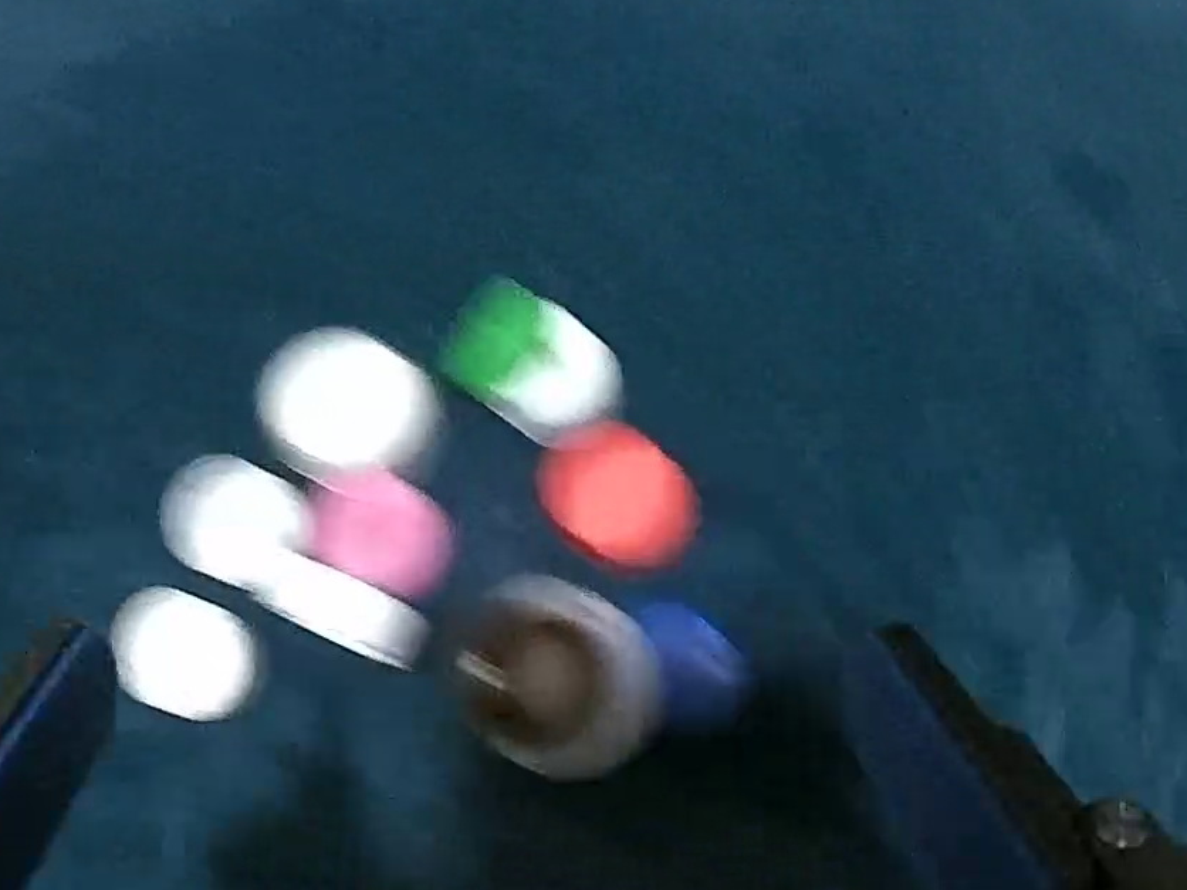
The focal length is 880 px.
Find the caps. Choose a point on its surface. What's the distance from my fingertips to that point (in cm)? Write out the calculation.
Where the fingertips would meet: at (487, 675), depth: about 12.9 cm
Caps: at (364, 528), depth: about 20.2 cm
Ahead = object depth - fingertip depth = 20.2 - 12.9 = 7.3 cm
Right of the fingertips: about -2.8 cm
Down from the fingertips: about -1.5 cm
Straight-line distance = sqrt(ahead^2 + right^2 + down^2) = sqrt(7.3^2 + (-2.8)^2 + (-1.5)^2) = 8.0 cm
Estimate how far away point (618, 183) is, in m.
0.254
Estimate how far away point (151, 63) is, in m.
0.270
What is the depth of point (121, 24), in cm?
27.8
